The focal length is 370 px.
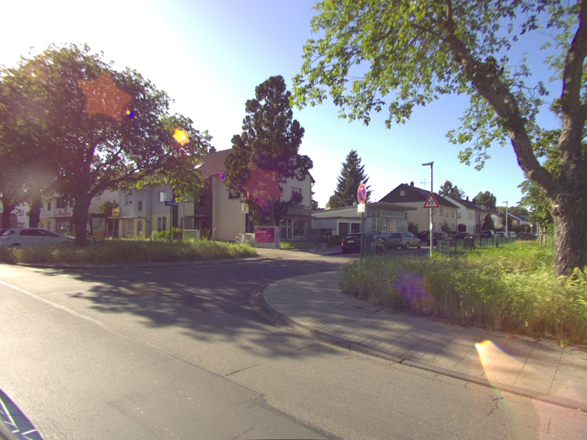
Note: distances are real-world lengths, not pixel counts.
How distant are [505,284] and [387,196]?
59999mm

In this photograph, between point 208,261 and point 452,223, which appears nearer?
point 208,261

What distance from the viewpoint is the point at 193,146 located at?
21.3 meters

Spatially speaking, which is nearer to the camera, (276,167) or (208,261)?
(208,261)

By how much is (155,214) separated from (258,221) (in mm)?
18706

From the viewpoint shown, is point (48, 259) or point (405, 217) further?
point (405, 217)

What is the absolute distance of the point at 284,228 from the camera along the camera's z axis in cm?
3638

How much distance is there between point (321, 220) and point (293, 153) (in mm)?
12638

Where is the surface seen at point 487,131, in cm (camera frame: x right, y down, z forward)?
(516, -230, 981)

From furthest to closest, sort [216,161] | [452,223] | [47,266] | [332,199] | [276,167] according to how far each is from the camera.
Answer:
[452,223], [332,199], [216,161], [276,167], [47,266]

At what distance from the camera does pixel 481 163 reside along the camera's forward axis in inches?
367

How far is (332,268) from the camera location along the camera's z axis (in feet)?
49.0

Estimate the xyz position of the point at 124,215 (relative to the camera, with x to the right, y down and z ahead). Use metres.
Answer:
(-21.43, -0.60, 46.19)

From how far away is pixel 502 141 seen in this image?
10068mm

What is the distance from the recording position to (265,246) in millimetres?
26970

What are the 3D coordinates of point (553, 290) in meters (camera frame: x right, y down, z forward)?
(3.77, 0.99, 5.36)

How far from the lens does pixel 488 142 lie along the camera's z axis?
9.48 m

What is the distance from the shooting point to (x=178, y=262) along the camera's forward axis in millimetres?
16726

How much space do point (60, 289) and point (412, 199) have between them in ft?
194

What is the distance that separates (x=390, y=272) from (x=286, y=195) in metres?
28.7

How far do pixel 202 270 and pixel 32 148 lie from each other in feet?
40.2

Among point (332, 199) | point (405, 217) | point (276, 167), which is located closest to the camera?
point (276, 167)

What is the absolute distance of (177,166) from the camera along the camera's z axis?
69.3 feet
